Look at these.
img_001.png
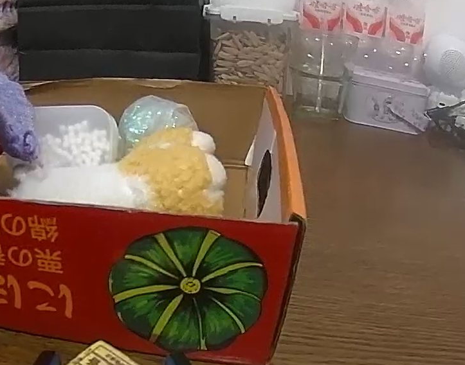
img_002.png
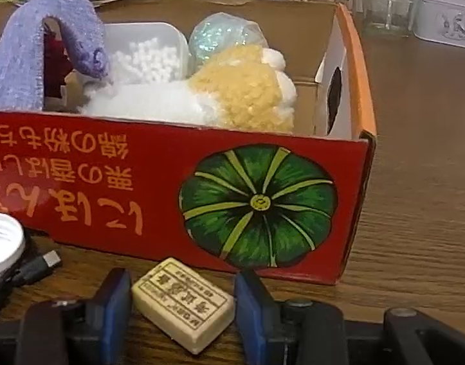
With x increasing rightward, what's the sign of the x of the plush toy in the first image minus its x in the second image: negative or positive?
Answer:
Negative
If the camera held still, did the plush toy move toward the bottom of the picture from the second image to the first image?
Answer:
Yes
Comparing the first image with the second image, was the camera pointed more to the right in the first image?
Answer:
Yes
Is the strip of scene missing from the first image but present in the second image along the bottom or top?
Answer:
Bottom
